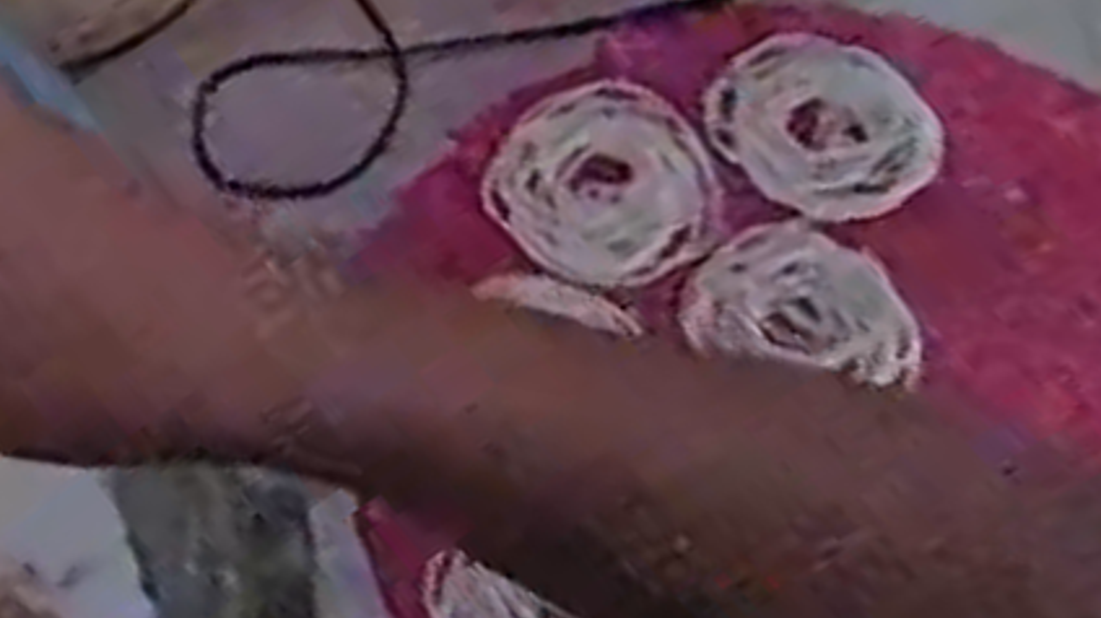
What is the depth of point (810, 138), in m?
0.73
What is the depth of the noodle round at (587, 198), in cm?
71.9
